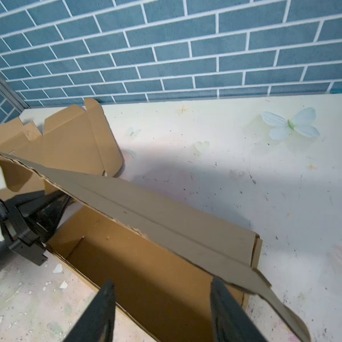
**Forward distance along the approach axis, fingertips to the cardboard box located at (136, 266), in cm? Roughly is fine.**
Approx. 17 cm

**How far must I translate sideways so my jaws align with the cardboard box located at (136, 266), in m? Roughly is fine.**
Left: 0.04 m

